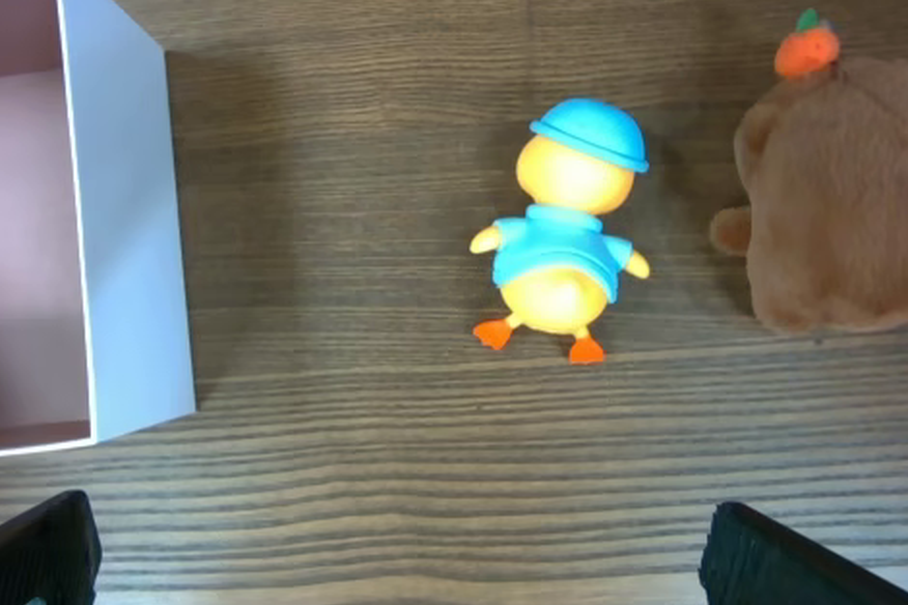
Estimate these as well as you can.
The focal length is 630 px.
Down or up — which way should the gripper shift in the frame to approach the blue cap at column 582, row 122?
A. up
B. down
A.
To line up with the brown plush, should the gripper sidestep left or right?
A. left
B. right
B.
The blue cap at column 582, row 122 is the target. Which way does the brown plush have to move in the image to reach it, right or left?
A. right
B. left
B.
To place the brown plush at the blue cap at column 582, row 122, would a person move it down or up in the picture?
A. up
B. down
A.
